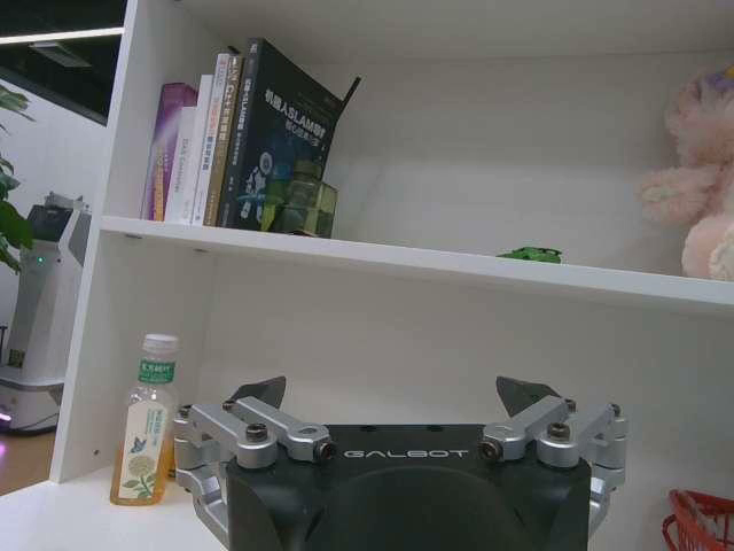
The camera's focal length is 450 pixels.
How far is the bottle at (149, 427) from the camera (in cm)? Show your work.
Actual span ~ 20.3 cm
Edge pixels: (135, 504), (166, 336)
Apparent span = sqrt((166 - 135)**2 + (504 - 336)**2) = 171 px
Depth = focal length * actual span / apparent span = 450 * 20.3 / 171 = 53.4 cm
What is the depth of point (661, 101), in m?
0.590
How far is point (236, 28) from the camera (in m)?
0.693
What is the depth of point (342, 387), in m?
0.706
